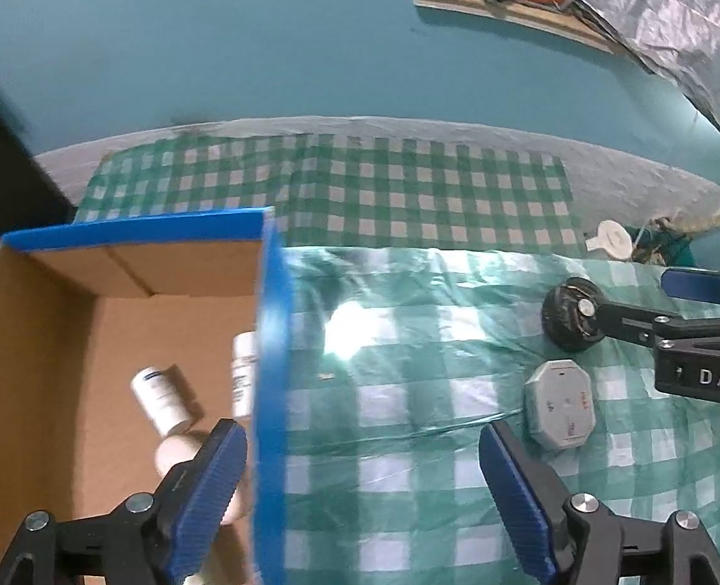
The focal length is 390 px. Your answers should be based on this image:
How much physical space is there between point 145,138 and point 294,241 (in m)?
0.503

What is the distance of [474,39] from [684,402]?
2.127 feet

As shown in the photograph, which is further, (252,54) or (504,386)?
(252,54)

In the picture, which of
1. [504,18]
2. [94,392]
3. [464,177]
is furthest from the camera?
[464,177]

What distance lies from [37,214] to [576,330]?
4.119ft

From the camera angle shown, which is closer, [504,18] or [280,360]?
[280,360]

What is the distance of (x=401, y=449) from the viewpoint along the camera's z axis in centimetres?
25.5

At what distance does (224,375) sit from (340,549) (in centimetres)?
15.1

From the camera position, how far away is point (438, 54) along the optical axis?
61.8cm

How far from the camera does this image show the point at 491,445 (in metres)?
0.104

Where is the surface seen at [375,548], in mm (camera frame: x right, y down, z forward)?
(10, 174, 224)

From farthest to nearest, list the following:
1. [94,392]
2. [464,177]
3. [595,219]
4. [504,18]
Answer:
[595,219]
[464,177]
[504,18]
[94,392]

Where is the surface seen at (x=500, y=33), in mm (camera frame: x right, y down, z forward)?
(248, -470, 552)

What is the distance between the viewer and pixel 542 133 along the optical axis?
764 mm

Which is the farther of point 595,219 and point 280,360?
point 595,219

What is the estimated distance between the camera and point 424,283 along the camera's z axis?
30.6cm

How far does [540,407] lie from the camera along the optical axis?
0.817 ft

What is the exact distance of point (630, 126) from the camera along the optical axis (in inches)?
26.91

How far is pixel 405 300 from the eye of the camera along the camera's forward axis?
0.985ft

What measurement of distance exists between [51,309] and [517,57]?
2.618 feet

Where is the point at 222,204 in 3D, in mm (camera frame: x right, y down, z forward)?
(-282, -185, 757)

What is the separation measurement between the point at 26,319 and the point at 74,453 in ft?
0.382

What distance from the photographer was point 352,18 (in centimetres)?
55.5
